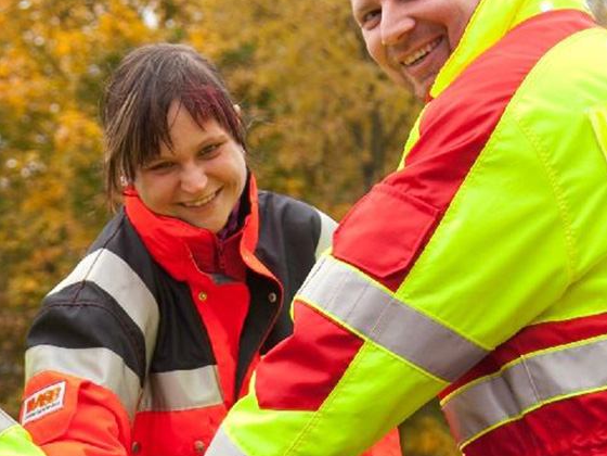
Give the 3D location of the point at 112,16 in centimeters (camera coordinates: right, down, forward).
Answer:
(-188, -207, 1693)

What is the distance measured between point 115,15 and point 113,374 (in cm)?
1400

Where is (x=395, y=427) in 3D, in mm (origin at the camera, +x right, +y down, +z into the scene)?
(172, 373, 3241)

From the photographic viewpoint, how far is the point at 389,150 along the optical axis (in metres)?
17.4

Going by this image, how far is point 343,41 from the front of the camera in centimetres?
1697

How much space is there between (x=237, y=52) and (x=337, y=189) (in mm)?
1752

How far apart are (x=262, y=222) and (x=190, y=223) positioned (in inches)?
7.3

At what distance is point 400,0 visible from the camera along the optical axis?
3.53 m

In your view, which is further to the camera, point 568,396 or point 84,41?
point 84,41

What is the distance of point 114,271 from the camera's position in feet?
12.3

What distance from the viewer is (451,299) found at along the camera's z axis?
2935mm

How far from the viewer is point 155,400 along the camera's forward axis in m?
3.75

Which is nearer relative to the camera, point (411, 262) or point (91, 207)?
point (411, 262)

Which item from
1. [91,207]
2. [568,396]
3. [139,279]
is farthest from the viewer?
[91,207]

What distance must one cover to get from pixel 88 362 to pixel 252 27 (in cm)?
1344

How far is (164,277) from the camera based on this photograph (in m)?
3.81

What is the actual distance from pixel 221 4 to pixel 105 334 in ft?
44.1

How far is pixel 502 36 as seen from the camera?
3177 mm

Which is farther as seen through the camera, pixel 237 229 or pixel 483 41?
pixel 237 229

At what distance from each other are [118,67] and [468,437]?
4.63 ft

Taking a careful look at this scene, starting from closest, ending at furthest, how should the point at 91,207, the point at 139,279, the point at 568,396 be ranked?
the point at 568,396 → the point at 139,279 → the point at 91,207

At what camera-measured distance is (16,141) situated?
1768cm

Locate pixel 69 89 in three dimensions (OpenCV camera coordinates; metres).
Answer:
(-2.28, -1.35, 16.80)
